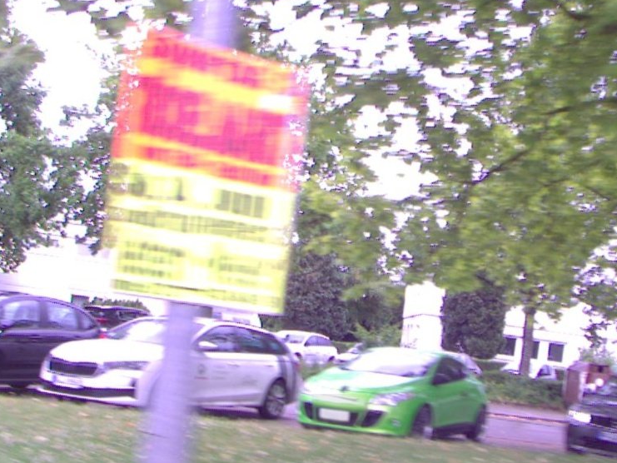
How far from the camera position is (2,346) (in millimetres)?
12016

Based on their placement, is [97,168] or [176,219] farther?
[97,168]

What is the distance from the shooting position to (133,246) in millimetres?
2794

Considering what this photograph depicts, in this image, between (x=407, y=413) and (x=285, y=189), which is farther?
(x=407, y=413)

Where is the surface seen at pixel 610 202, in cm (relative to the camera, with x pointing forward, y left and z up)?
(1339, -500, 47)

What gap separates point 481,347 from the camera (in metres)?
42.1

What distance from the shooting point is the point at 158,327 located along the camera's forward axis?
9.28 feet

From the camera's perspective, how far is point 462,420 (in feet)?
40.7

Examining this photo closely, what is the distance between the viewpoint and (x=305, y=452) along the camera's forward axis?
7212 millimetres

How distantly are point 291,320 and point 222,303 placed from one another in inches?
1783

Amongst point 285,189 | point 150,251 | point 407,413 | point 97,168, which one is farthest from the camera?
point 97,168

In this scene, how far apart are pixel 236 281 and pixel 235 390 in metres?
9.57

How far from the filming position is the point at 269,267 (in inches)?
117

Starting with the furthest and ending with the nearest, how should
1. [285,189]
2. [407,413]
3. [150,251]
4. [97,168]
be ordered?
[97,168] > [407,413] > [285,189] > [150,251]

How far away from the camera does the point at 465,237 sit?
38.1ft

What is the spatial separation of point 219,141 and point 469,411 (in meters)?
10.5

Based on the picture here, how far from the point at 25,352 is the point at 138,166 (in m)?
10.3

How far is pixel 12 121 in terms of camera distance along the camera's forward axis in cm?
2858

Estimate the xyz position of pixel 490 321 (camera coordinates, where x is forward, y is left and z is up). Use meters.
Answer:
(42.58, -9.62, -4.56)

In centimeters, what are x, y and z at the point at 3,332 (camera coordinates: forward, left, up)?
(1206, 430, -142)

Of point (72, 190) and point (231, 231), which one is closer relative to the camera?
point (231, 231)

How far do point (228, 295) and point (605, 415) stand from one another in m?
9.38

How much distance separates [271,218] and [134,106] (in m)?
0.57
